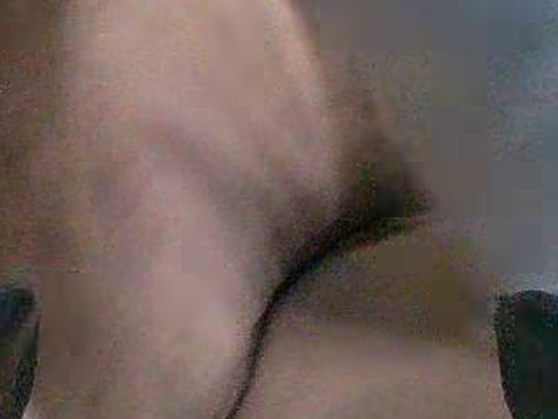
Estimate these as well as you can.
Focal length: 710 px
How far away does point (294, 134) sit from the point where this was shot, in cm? 50.6 centimetres.
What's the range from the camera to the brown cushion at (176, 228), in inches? 14.7 inches.
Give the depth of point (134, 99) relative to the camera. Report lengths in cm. 36.8 centimetres.
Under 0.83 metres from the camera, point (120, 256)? Yes.
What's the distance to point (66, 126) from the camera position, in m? 0.341 metres.
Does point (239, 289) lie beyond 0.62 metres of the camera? No.
